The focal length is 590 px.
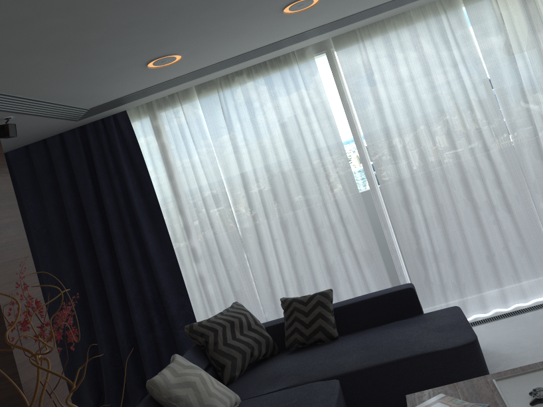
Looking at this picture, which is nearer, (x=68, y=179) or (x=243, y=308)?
(x=243, y=308)

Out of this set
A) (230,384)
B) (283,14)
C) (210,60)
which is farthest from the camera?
(210,60)

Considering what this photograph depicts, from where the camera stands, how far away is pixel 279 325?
4.54 metres

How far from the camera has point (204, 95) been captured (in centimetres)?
518

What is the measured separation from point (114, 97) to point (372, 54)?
216 centimetres

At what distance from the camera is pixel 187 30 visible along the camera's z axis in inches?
138

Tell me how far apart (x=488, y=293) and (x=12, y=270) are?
11.8 ft

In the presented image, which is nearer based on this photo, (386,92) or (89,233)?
(386,92)

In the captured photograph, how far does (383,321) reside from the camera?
4.40m

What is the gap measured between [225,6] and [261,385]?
2.35m

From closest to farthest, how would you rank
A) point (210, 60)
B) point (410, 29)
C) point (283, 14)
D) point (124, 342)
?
point (283, 14)
point (210, 60)
point (410, 29)
point (124, 342)

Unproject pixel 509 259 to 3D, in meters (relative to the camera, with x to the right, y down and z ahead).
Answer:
(1.91, 0.44, 4.78)

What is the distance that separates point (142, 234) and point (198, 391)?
2.21 metres

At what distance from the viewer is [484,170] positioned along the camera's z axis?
15.7 ft

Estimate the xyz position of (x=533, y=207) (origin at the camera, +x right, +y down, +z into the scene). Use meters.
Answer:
(2.10, 0.03, 4.73)

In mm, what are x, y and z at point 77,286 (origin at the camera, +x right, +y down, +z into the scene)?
(-1767, 747, 5449)

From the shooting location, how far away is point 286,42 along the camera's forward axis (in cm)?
454

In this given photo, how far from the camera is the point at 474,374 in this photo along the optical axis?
3.50 metres

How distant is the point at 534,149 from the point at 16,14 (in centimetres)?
391

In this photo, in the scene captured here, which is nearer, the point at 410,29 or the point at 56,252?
the point at 410,29

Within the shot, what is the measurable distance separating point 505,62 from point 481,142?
0.69 metres

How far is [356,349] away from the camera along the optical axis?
3.89 metres

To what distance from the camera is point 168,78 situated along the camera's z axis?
455 cm
